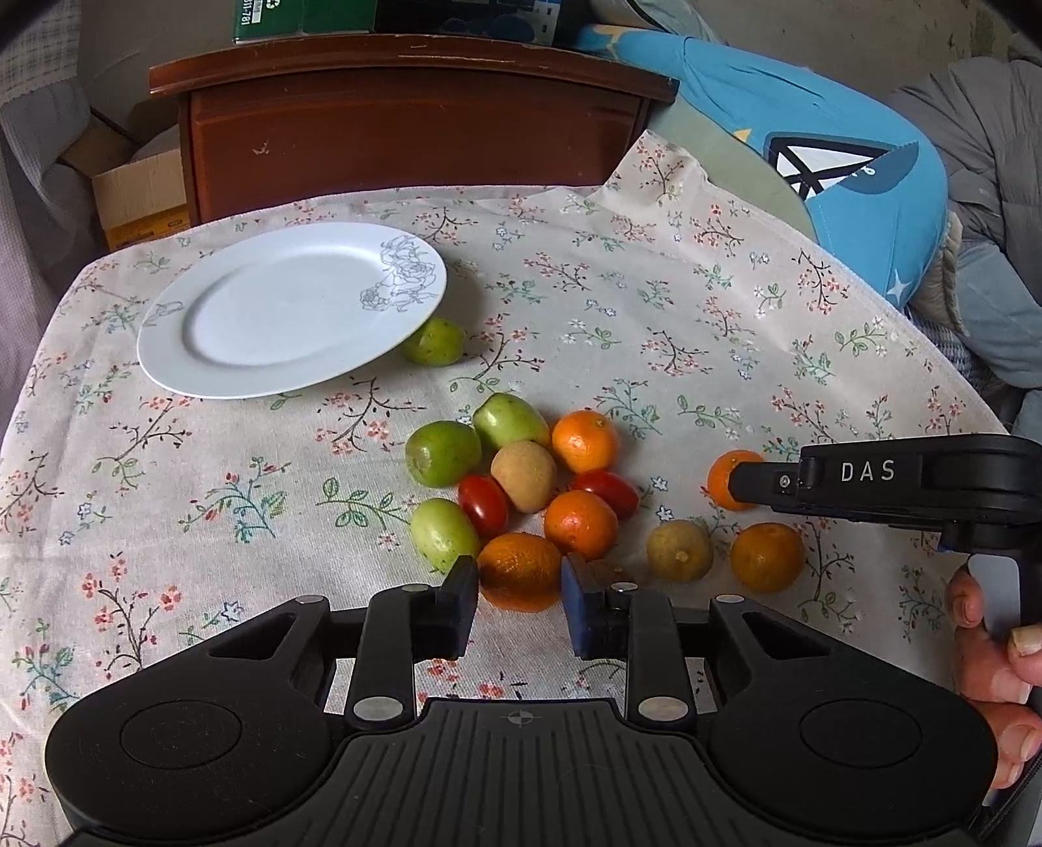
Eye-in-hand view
from the camera's view, the green fruit at (443,451) is, relative to the cardboard box at (146,192), on the right.
camera-frame move from the cardboard box at (146,192) to the white plate at (294,307): 10.6 in to the right, 7.6 in down and 3.1 in back
With the green fruit at (443,451) as reference, camera depth of the cardboard box at (146,192): farther.
In image terms, the vertical direction the cardboard box at (146,192) must move to reach the green fruit at (443,451) is down.
